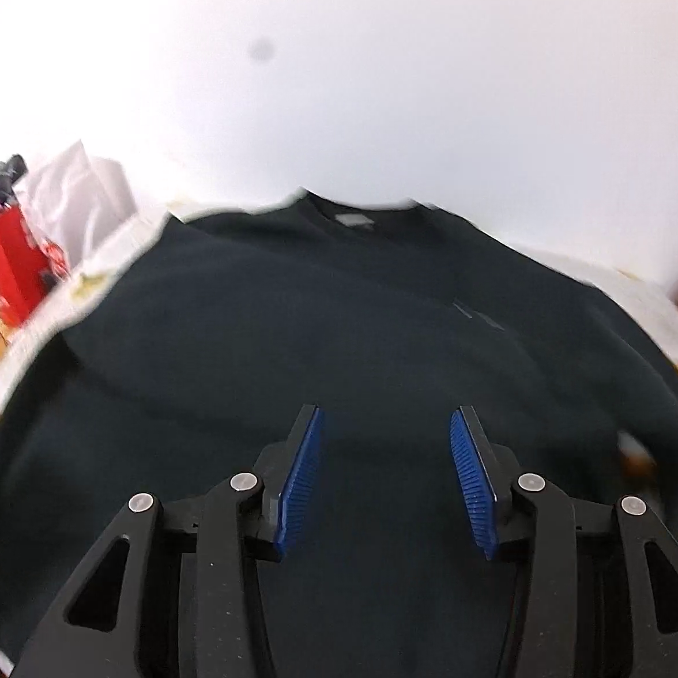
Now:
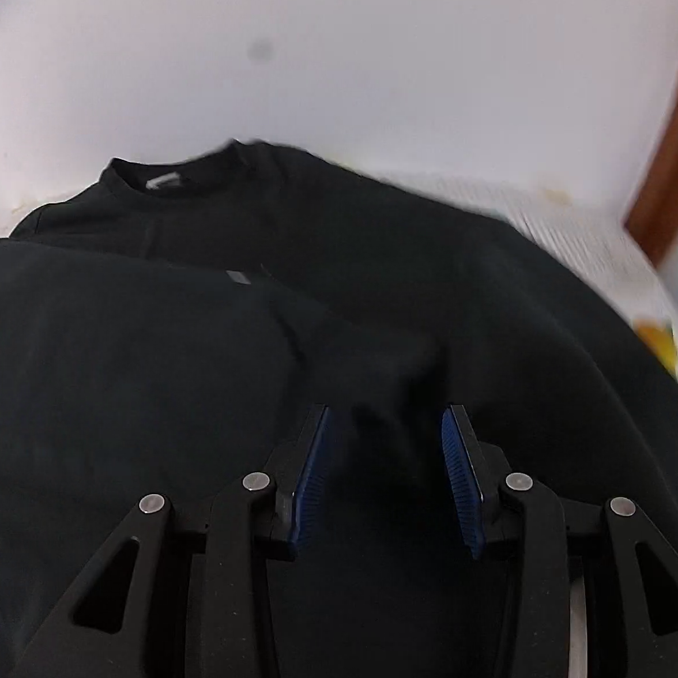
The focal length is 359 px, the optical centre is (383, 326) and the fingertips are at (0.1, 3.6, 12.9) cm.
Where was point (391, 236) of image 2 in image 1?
[530, 294]
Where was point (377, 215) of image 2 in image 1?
[520, 279]
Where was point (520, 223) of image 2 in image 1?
[609, 293]
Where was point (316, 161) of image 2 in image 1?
[474, 231]
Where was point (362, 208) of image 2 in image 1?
[510, 273]
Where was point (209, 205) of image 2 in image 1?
[397, 248]
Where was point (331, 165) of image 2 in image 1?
[490, 237]
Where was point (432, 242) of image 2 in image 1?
[555, 301]
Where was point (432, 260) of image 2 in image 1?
[555, 313]
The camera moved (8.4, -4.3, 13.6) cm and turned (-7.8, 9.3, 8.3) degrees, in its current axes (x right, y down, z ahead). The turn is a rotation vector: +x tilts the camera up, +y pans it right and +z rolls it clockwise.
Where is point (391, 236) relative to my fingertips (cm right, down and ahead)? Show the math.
In image 1: (530, 294)
Lens distortion: too large to triangulate
Depth by eye ≈ 26.5 cm
Right of the camera ≈ 0.6 cm
Down from the camera ≈ -6.8 cm
From the fingertips = (right, down, depth) - fingertips = (0.6, -6.8, 26.5) - (0.1, 3.6, 12.9) = (0.5, -10.4, 13.6) cm
Between the fingers? no
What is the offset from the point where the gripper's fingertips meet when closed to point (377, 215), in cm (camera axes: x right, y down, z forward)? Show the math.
In image 1: (520, 279)
Lens distortion: too large to triangulate
Depth by eye ≈ 27.8 cm
Right of the camera ≈ -0.5 cm
Down from the camera ≈ -8.9 cm
From the fingertips = (right, down, depth) - fingertips = (-0.5, -8.9, 27.8) - (0.1, 3.6, 12.9) = (-0.6, -12.5, 14.9) cm
Between the fingers? no
